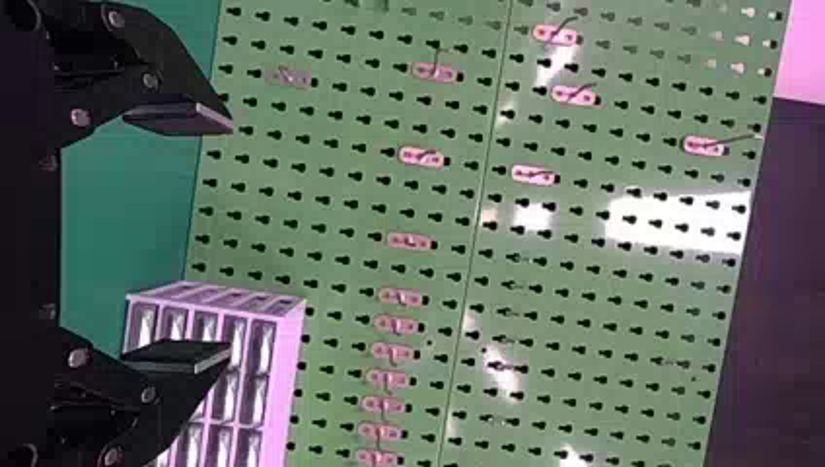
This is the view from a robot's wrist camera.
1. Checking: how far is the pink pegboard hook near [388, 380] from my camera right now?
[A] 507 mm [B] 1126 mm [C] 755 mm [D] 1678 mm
[C] 755 mm
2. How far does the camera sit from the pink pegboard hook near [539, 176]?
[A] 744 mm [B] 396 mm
[A] 744 mm
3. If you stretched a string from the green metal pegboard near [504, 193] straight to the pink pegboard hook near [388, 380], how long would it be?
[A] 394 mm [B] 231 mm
[A] 394 mm
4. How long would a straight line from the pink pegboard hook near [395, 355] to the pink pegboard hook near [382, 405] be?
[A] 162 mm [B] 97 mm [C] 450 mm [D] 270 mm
[B] 97 mm
